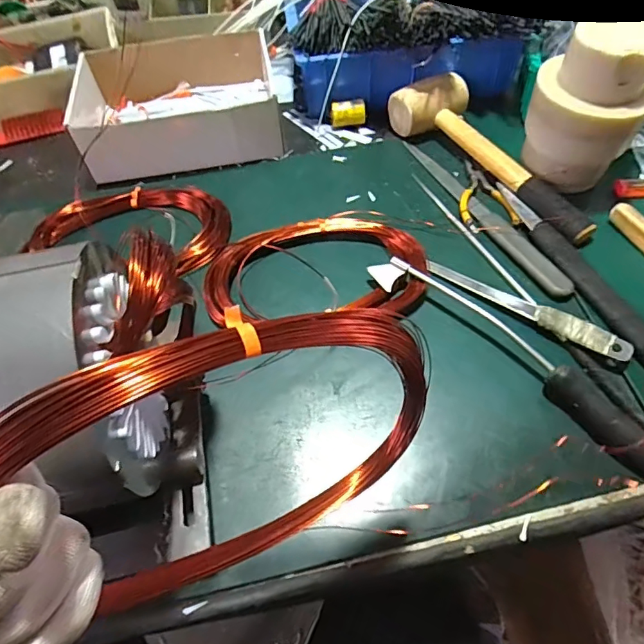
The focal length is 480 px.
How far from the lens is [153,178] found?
2.035 feet

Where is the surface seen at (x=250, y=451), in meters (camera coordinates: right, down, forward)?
(-0.059, 0.106, 0.392)

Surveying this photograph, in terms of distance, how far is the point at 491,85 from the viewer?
679 mm

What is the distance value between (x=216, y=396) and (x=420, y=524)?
7.84 inches

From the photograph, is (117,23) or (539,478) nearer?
(539,478)

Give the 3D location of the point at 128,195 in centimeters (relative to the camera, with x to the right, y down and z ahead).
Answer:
(-23.1, -15.1, 57.1)

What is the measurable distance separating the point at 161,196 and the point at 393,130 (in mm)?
313

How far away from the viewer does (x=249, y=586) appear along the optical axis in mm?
335

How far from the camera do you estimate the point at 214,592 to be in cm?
33.7

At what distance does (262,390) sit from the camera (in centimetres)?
41.9

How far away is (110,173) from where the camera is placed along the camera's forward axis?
24.33 inches

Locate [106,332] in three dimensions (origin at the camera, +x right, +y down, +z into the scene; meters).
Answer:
(-0.116, 0.006, 0.258)

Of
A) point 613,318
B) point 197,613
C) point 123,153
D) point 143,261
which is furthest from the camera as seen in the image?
point 123,153

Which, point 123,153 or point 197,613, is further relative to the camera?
point 123,153

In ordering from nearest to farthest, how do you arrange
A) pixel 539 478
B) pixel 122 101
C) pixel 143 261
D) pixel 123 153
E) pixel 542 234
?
pixel 143 261, pixel 539 478, pixel 542 234, pixel 123 153, pixel 122 101

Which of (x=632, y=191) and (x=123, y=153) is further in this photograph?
(x=123, y=153)

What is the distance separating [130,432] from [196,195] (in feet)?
1.145

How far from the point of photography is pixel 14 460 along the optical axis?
5.93 inches

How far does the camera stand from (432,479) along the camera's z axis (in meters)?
0.369

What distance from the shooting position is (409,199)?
556 mm

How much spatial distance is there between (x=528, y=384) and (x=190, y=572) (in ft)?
1.024

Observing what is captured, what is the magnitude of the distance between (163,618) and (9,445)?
0.244m
